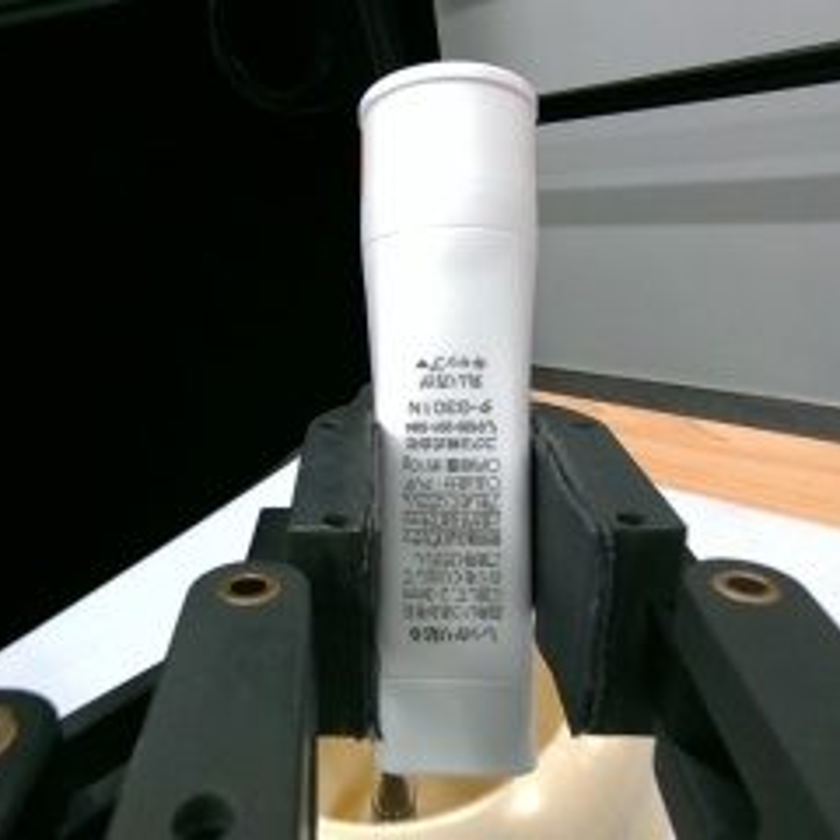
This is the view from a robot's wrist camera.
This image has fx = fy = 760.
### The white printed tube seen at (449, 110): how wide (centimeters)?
1.8 cm.

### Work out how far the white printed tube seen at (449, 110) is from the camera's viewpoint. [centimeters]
8.9 cm.

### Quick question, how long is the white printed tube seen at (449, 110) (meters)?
0.083 m.

